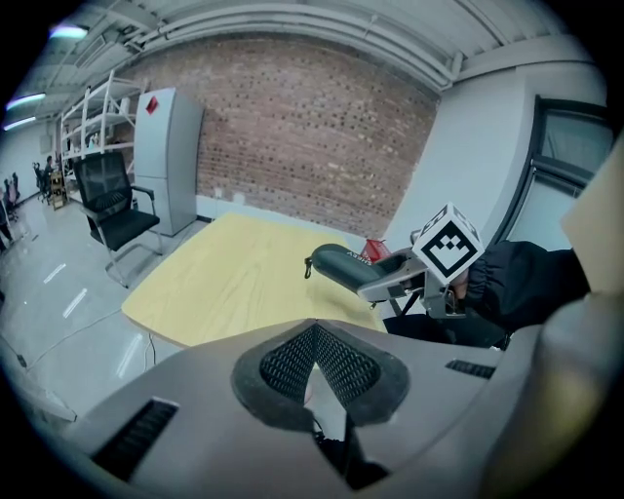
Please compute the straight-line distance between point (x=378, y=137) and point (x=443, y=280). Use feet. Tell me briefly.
Best guess: 6.0 feet.
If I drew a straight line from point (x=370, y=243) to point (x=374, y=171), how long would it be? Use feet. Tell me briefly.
The distance is about 2.9 feet.
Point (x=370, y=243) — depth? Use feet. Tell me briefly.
Maybe 4.6 feet.
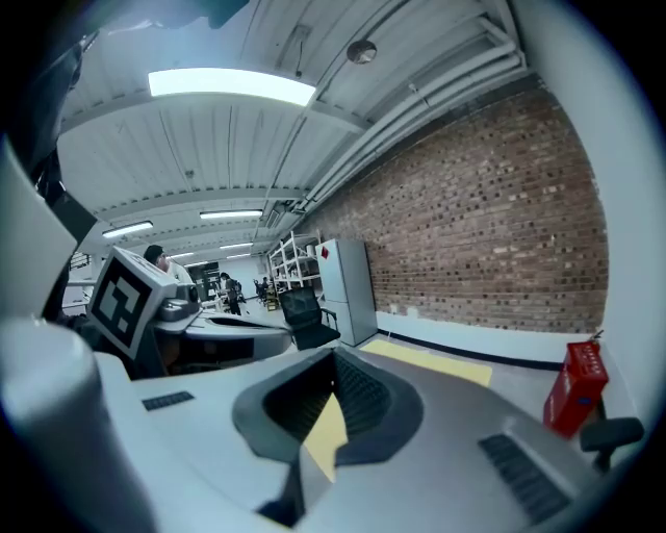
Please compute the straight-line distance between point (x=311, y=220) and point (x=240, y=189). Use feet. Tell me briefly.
Best guess: 5.3 feet.
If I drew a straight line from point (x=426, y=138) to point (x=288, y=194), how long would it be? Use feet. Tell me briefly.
The distance is about 8.0 feet.
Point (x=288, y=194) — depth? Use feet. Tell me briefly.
Maybe 9.3 feet.
